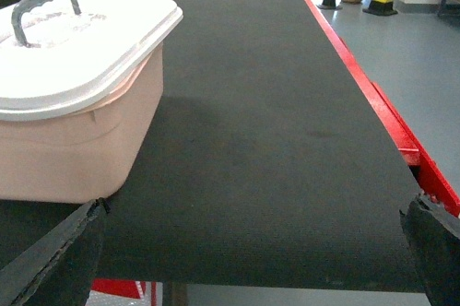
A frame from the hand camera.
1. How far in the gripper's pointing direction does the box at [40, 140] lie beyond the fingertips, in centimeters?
21.1 centimeters.
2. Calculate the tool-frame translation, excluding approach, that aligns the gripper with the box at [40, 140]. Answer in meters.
0.179 meters to the left and 0.114 meters down.
